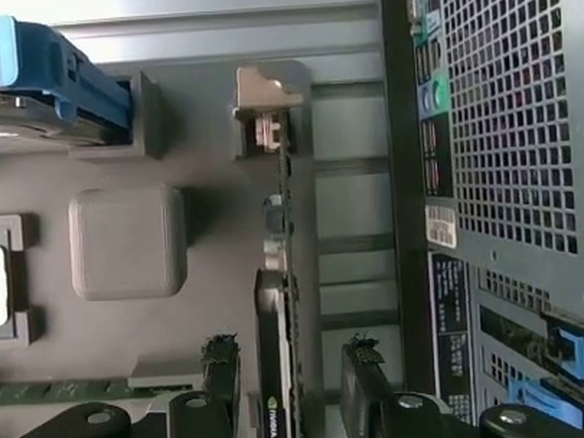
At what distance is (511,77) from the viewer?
0.607ft

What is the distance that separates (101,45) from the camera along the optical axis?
11.12 inches

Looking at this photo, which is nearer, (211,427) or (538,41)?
(211,427)

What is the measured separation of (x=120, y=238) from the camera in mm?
145

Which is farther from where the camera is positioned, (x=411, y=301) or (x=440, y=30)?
(x=411, y=301)

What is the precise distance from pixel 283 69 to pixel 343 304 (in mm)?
126

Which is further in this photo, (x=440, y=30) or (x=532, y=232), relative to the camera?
(x=440, y=30)

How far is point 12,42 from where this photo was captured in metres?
0.121

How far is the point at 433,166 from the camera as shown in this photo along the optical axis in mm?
266

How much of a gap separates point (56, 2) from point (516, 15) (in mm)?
222

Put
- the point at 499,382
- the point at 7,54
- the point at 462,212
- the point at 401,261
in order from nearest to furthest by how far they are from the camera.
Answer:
1. the point at 7,54
2. the point at 462,212
3. the point at 499,382
4. the point at 401,261

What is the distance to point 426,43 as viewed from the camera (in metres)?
0.259

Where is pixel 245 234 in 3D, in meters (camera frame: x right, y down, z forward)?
(-0.024, 0.008, 0.290)

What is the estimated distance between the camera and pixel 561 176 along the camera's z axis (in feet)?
0.531

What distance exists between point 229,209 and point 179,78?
0.071 m

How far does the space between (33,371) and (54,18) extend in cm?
18.1

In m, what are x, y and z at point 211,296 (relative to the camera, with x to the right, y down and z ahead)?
(-0.041, 0.039, 0.290)

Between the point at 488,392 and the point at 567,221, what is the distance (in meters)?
0.143

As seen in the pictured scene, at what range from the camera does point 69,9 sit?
0.918 ft

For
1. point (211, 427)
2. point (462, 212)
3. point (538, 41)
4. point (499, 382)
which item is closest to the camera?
point (211, 427)

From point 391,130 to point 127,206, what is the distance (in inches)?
6.58

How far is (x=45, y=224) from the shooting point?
280 millimetres

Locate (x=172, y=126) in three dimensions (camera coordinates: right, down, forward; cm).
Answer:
(-6.1, -4.7, 28.3)
